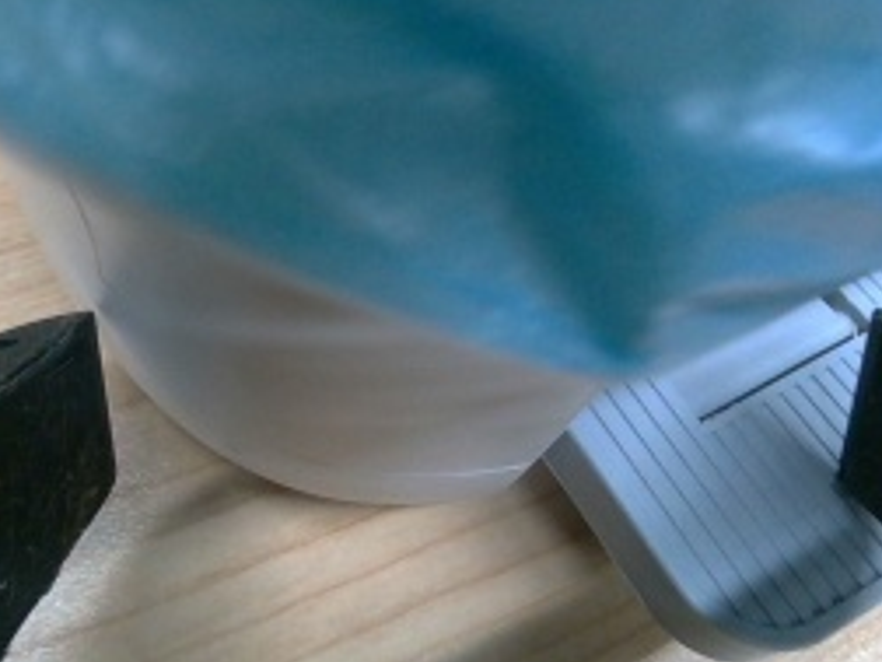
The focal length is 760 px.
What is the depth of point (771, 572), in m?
0.083
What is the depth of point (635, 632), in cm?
10.9
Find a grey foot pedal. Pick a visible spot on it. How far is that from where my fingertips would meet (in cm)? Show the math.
Where the fingertips would meet: at (464, 341), depth ~ 11.2 cm
Grey foot pedal: at (698, 457), depth ~ 8.7 cm
Forward = object depth - fingertip depth = 8.7 - 11.2 = -2.5 cm
Right of the fingertips ~ 2.4 cm
Down from the fingertips ~ 1.2 cm
Total distance = sqrt(forward**2 + right**2 + down**2) = sqrt((-2.5)**2 + 2.4**2 + 1.2**2) = 3.7 cm
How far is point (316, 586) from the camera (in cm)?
10.6
